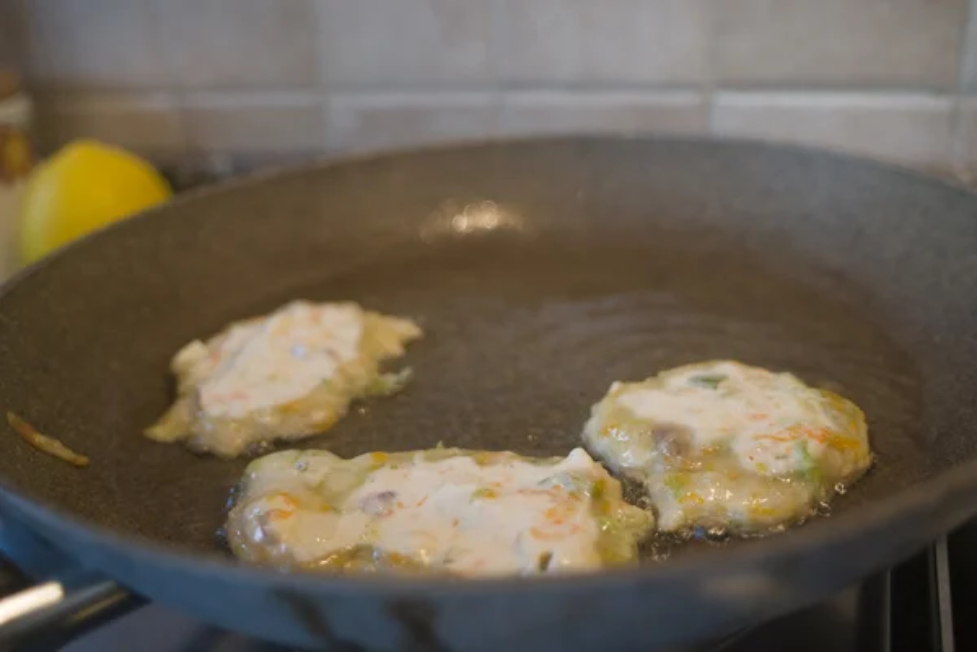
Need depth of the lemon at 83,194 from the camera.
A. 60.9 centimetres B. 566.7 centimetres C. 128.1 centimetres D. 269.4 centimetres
A
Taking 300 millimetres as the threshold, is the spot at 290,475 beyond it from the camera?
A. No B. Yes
B
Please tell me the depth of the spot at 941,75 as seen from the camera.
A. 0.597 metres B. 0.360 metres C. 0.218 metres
A
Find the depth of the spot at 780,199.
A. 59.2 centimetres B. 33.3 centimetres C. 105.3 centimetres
A
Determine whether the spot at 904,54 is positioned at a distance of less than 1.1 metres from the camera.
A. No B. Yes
B
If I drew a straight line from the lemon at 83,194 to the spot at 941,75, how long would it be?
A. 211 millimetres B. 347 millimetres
B
